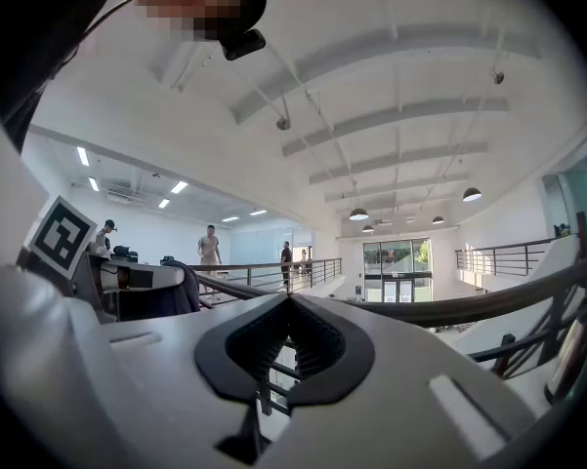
In terms of distance to the camera, which is greater: pixel (199,174) or pixel (276,175)?
A) pixel (276,175)
B) pixel (199,174)
A) pixel (276,175)
In terms of distance to the camera, which is greater: pixel (288,130) or pixel (215,164)?
A) pixel (288,130)
B) pixel (215,164)
A) pixel (288,130)
In terms of distance to the camera, which is greater: pixel (359,153) or pixel (340,121)?
A) pixel (359,153)
B) pixel (340,121)
A) pixel (359,153)
Guess how far pixel (305,121) is from the lens.
A) 1.24 m
B) 2.35 m
B) 2.35 m
how far between pixel (359,153) and pixel (305,121)
A) 0.81 m
B) 1.16 m
C) 0.57 m
D) 1.66 m
D) 1.66 m
Please compute the straight-line distance between pixel (215,164) and pixel (199,174).
A) 0.31 m
B) 0.16 m
A) 0.31 m
